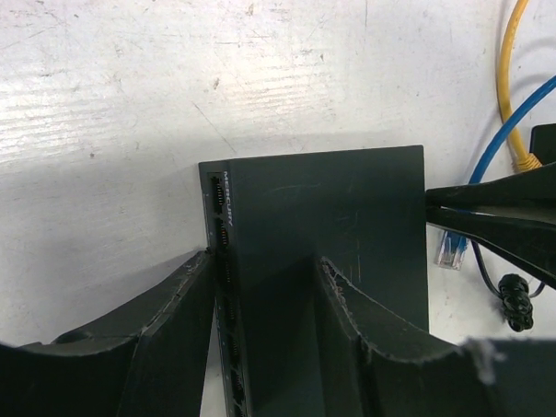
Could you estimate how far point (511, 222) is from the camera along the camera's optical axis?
0.518ft

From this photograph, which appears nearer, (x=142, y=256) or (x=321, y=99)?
(x=142, y=256)

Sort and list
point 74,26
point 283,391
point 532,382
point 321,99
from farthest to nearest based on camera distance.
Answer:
point 321,99
point 283,391
point 74,26
point 532,382

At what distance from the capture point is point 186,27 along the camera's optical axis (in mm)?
143

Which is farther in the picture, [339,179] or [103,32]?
[339,179]

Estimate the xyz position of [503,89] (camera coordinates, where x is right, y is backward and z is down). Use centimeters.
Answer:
(14.5, -25.4, -7.6)

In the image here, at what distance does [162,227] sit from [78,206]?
28mm

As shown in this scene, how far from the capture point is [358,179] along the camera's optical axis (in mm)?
164

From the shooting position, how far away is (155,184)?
0.141m

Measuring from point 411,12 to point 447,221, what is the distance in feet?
0.366

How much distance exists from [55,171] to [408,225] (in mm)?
142

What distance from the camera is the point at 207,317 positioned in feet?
0.422

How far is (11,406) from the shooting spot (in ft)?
0.137

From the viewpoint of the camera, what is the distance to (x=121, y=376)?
0.061 metres

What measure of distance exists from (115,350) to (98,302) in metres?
0.081

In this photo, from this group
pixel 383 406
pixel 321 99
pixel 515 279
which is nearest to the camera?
pixel 383 406

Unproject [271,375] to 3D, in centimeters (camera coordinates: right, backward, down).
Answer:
(-0.3, -15.1, 6.4)

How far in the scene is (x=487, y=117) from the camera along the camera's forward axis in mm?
254

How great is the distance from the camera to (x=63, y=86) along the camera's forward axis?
12.3 centimetres

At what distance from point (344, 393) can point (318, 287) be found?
52 millimetres

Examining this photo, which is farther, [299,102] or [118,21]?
[299,102]

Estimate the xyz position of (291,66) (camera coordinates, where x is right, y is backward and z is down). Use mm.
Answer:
(6, -170, -60)
